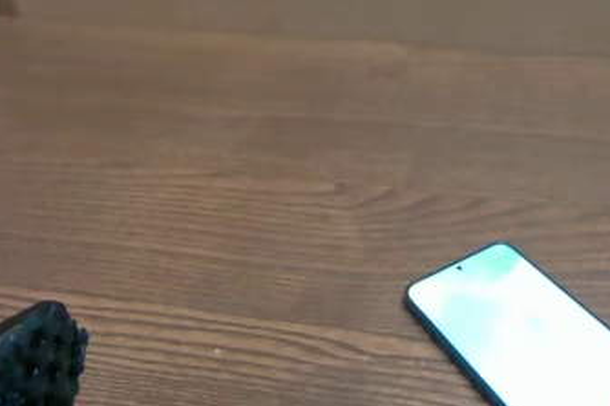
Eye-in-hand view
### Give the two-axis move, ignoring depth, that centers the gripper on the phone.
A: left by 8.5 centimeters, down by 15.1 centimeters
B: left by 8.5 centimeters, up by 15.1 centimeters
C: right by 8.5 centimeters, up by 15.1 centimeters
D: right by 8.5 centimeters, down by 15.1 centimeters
D

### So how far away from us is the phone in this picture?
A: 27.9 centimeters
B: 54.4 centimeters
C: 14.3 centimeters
A

